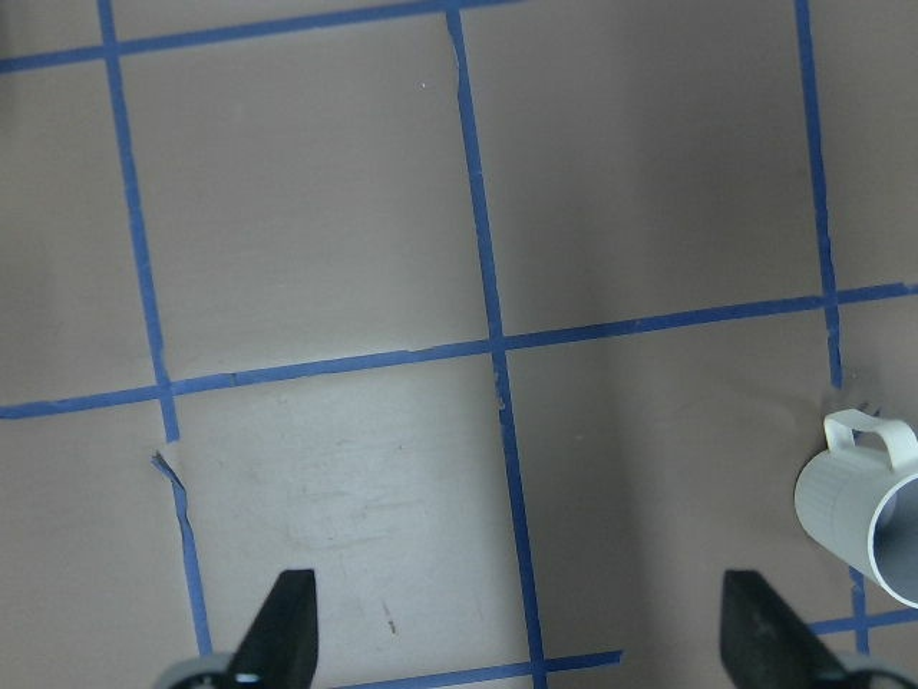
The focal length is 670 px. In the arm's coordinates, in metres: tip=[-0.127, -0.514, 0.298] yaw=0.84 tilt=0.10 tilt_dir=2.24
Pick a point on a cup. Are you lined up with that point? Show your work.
Cup: at (855, 494)
Spot straight below the gripper: (477, 419)
Offset right in the picture ≈ 0.233 m
Offset up in the picture ≈ -0.042 m
Picture right, in the arm's axes = (cos(yaw), sin(yaw)) = (cos(0.84), sin(0.84)) = (0.667, 0.745)
Picture up, in the arm's axes = (-sin(yaw), cos(yaw)) = (-0.745, 0.667)
Move = offset right × picture right + offset up × picture up = 0.233 × (0.667, 0.745) + (-0.042) × (-0.745, 0.667) = (0.187, 0.146) m
Target = tip + move = (-0.127, -0.514) + (0.187, 0.146) = (0.060, -0.368) m
Length of the move = √(0.187² + 0.146²) = 0.237 m
Lined up (within 0.02 m)? 0.237 ≥ 0.02, so no
